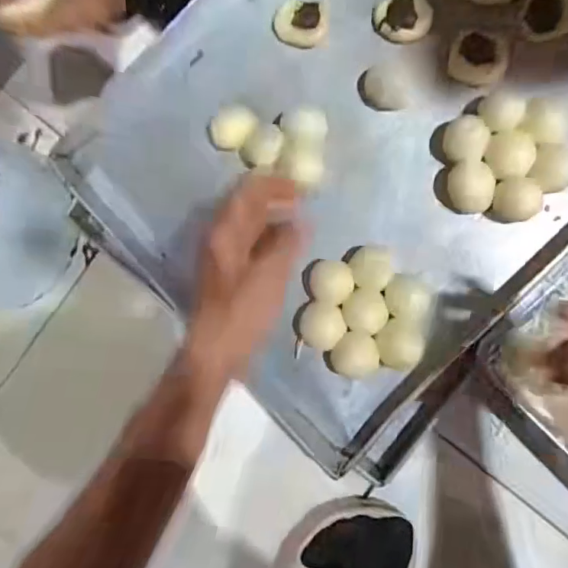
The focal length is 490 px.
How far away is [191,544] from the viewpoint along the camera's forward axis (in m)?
0.601

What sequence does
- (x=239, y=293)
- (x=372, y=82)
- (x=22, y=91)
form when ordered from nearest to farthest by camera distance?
(x=239, y=293)
(x=372, y=82)
(x=22, y=91)

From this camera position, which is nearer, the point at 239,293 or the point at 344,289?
the point at 239,293

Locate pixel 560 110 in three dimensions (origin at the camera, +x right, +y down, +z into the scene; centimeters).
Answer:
(25.3, -15.8, 41.5)

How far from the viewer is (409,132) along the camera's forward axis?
47.1cm

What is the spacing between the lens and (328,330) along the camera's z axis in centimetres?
46.4

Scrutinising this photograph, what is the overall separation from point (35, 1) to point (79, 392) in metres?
0.559

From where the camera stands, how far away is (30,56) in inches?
23.37

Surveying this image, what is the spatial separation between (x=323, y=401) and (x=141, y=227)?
295mm

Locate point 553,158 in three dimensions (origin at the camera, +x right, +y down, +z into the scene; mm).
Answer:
(247, -115, 419)

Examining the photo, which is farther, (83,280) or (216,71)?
(83,280)

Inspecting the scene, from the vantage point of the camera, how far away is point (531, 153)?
1.387ft

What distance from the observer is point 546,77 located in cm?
43.8

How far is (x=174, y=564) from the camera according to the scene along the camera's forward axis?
0.589 metres

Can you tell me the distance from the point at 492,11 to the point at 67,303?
639 millimetres

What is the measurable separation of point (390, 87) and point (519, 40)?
0.424 ft

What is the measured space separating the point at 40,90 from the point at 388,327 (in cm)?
49.6

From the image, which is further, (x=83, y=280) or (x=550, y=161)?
(x=83, y=280)

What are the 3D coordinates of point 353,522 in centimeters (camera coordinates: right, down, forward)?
(7.1, 23.5, 48.5)

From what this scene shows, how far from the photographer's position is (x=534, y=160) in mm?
422

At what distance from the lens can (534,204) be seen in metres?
0.423

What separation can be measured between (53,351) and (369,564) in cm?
50.4

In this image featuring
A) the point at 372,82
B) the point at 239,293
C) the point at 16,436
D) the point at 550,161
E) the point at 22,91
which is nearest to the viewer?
the point at 239,293
